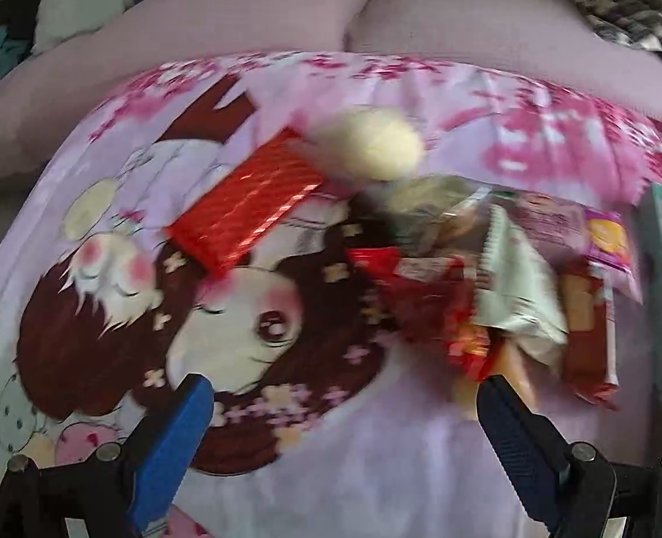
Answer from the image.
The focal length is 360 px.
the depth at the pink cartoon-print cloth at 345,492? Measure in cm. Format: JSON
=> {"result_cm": 14.9}
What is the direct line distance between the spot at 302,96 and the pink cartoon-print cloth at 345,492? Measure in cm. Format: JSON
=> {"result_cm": 29.5}
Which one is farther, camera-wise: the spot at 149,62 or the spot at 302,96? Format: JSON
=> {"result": "spot at 149,62"}
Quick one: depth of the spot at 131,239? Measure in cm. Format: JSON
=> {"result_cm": 22.9}
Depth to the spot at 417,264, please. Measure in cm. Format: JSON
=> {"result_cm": 14.9}
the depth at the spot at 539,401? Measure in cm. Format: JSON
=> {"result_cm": 15.5}
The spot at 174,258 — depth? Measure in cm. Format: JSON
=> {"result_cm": 22.2}
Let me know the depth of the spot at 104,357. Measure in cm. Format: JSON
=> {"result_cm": 19.3}
